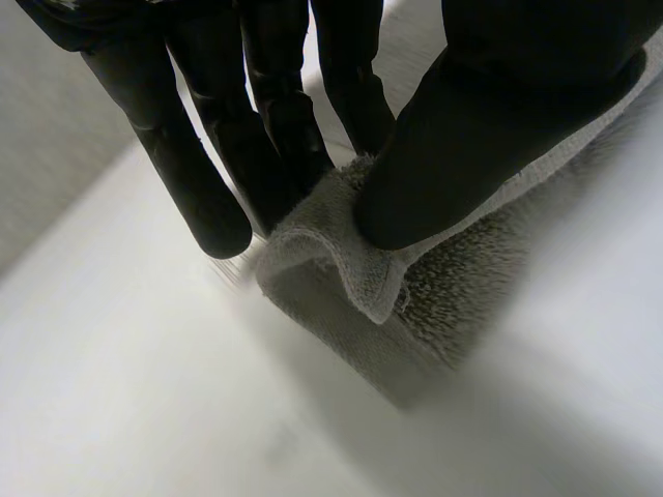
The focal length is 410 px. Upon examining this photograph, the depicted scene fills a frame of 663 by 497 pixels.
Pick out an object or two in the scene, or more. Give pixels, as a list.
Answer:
- towel (352, 269)

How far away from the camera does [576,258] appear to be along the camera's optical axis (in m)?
0.160

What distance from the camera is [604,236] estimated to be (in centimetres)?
15.8

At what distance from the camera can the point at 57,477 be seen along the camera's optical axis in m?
0.256

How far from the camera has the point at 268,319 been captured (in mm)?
236

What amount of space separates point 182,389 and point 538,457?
19.1 centimetres

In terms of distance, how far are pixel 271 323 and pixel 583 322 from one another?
153 millimetres

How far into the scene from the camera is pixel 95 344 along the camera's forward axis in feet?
1.079

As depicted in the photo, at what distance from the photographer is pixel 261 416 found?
0.200m

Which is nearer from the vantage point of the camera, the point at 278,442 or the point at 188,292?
the point at 278,442

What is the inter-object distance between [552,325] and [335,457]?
0.332 feet

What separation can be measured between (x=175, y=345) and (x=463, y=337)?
0.627ft

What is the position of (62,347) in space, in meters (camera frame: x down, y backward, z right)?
(0.085, -0.359, -0.240)

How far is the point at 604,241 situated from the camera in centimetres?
15.7

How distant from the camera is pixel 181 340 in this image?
0.883ft

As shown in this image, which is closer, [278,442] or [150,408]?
[278,442]

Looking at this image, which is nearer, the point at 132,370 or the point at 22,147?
the point at 132,370

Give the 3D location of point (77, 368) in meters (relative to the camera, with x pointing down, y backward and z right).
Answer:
(0.093, -0.323, -0.204)
